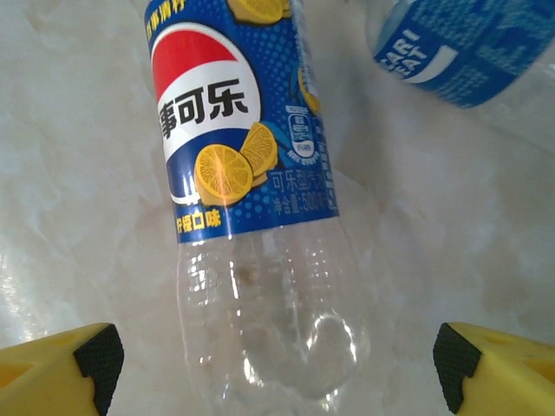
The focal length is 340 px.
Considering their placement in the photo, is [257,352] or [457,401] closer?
[457,401]

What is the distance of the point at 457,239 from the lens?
0.162 meters

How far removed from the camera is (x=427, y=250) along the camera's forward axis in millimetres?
161

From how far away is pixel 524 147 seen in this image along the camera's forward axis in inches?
6.59

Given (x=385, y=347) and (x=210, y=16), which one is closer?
(x=210, y=16)

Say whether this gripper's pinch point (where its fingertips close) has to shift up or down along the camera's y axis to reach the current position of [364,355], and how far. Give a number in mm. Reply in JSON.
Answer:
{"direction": "down", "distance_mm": 31}

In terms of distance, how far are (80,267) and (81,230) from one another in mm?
16

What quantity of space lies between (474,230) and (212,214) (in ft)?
0.433

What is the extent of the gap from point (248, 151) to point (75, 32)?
0.119 meters

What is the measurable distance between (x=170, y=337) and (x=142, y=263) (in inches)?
1.38

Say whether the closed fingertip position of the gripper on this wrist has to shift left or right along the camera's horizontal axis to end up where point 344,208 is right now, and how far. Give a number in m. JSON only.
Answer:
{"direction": "right", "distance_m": 0.030}

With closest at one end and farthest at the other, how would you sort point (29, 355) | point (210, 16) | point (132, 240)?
point (29, 355) → point (210, 16) → point (132, 240)

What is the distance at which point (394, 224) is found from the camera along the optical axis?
0.160 m

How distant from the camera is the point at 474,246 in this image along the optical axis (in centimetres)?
16.3

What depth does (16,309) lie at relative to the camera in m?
0.144

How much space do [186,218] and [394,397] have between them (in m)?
0.128

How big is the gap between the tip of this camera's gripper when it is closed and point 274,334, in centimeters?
6.3

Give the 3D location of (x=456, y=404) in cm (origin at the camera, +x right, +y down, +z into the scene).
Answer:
(4.5, 4.9, 8.5)

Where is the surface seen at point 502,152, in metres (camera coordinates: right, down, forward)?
(0.111, -0.029, 0.166)

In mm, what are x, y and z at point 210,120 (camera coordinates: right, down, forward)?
(-19, -26, 96)

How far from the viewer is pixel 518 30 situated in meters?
0.107

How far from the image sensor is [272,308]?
0.153 meters

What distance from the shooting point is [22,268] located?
5.71 inches

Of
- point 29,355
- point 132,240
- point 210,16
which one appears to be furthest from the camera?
point 132,240

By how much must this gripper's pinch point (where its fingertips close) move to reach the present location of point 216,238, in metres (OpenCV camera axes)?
(-0.018, -0.028, 0.003)

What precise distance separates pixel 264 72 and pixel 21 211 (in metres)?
0.124

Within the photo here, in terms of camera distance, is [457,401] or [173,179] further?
[173,179]
